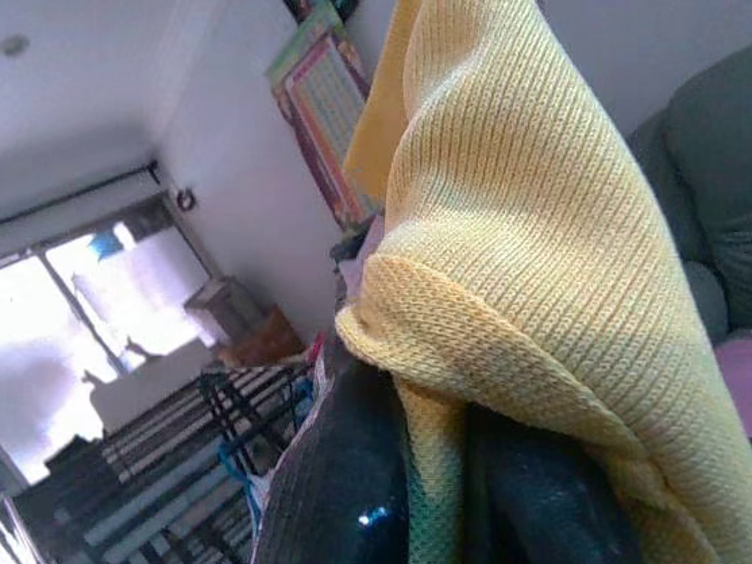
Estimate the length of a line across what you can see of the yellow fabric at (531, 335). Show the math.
Actual size ≈ 4.0 cm
Endpoints: (383, 368), (690, 300)
Size in the image = √((690 − 383)² + (368 − 300)²) = 314 px
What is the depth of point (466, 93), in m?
0.09
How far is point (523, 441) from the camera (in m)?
0.06
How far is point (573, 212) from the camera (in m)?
0.07
